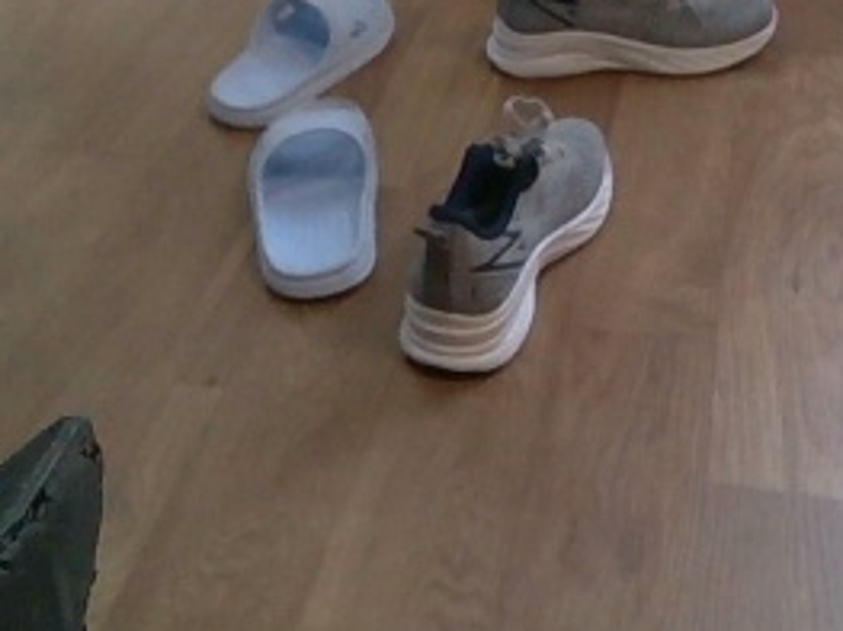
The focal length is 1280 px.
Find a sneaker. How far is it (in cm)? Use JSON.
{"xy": [530, 193], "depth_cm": 89.0}
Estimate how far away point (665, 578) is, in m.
0.70
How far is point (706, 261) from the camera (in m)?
0.94
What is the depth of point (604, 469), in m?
0.77
